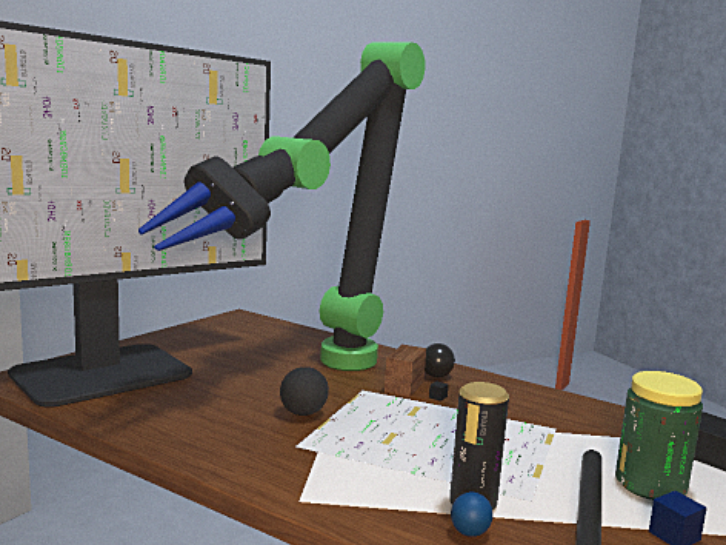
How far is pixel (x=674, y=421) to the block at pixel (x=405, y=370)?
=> 16.1 inches
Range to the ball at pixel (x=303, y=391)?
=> 35.9 inches
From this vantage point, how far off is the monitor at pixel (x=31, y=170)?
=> 37.1 inches
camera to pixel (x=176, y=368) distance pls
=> 42.3 inches
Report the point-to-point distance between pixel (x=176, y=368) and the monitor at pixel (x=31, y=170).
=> 13.7 inches
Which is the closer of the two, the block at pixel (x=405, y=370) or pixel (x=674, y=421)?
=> Pixel (x=674, y=421)
